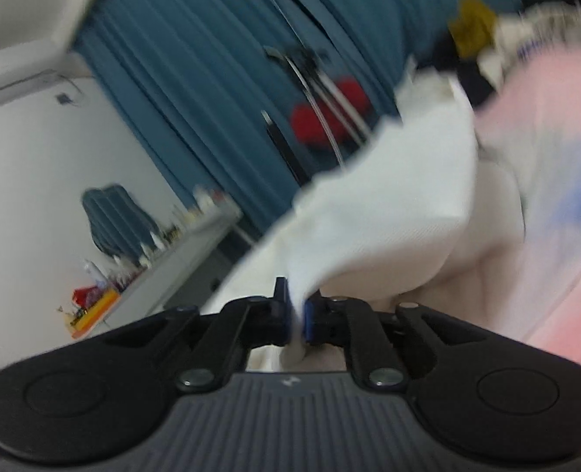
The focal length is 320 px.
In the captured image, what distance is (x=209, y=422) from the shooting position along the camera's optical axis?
0.05 m

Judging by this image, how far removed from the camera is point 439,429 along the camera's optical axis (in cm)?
4.1

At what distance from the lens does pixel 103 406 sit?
0.143 feet

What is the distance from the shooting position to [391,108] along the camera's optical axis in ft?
4.57

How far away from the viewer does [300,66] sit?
123.9 cm

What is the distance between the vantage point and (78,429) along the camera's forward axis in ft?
0.12

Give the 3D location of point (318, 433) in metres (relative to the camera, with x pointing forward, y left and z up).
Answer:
(0.045, -0.004, -0.032)

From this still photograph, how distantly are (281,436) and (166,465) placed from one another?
0.02m

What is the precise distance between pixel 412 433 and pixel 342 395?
1.5 cm

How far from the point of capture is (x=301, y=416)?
0.161 ft

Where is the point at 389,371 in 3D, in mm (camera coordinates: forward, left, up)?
(56, -19, -26)

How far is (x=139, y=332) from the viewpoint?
73 millimetres

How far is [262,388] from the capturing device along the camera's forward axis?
0.185ft

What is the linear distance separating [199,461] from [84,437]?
0.066ft

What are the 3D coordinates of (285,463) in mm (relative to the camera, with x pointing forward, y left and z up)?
(39, 1, -34)

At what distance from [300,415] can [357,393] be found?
0.01m
